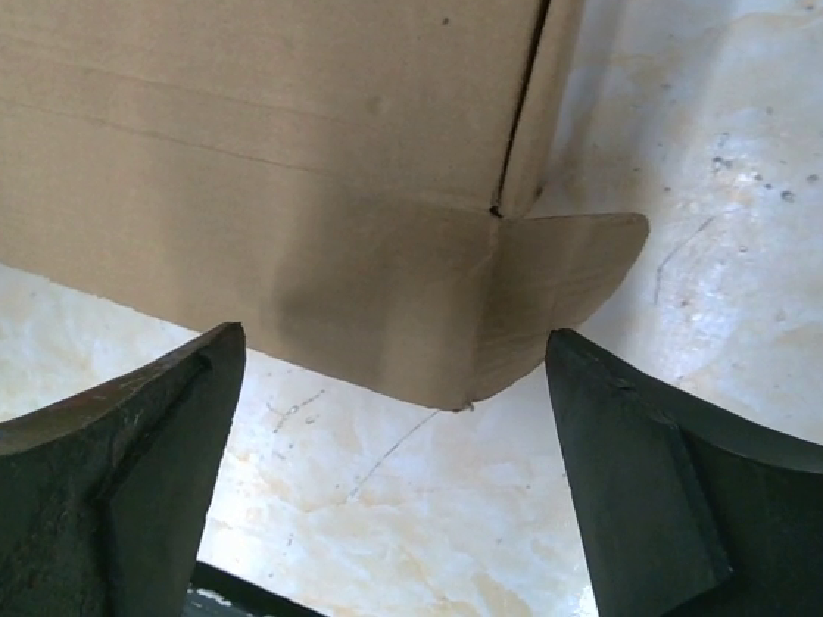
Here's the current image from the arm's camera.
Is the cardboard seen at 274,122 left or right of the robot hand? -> Left.
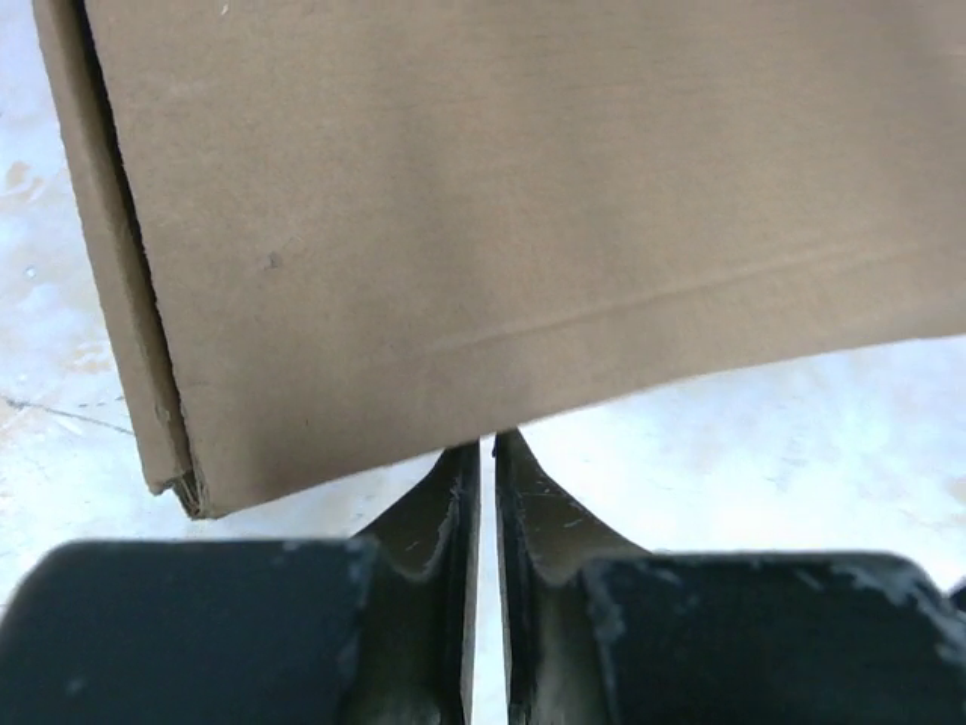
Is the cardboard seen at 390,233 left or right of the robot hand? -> Left.
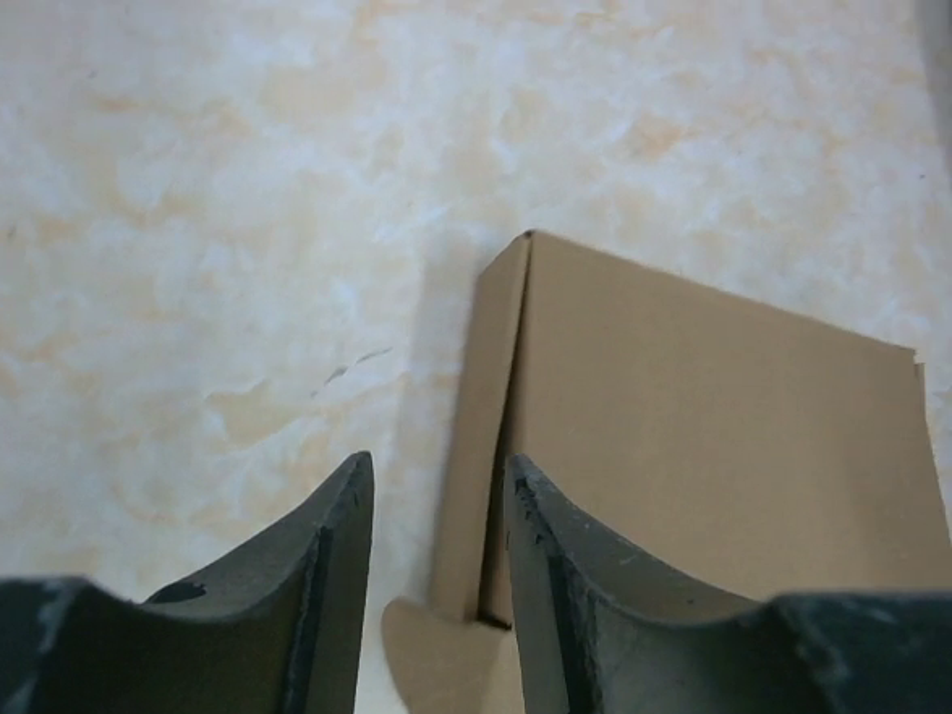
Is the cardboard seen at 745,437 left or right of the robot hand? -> Right.
